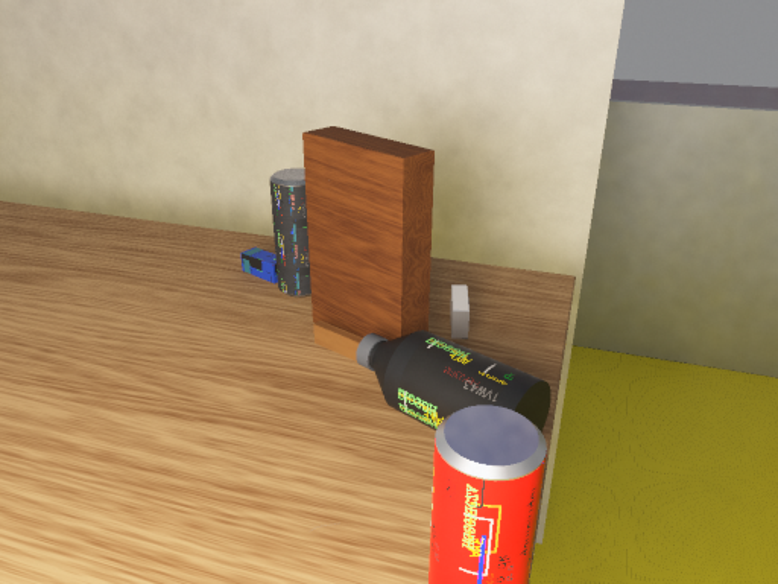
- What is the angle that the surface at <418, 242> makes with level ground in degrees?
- 90°
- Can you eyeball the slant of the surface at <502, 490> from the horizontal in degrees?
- 90°
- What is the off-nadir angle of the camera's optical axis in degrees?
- 63°
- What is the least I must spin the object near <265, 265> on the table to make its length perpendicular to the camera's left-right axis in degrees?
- 51°
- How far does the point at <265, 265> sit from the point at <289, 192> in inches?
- 5 in
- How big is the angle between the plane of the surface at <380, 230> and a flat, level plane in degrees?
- 90°
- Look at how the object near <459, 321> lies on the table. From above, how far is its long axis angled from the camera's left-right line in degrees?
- 86°
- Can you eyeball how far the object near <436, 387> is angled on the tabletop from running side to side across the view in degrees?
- 41°
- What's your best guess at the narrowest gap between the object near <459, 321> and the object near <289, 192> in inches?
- 6 in
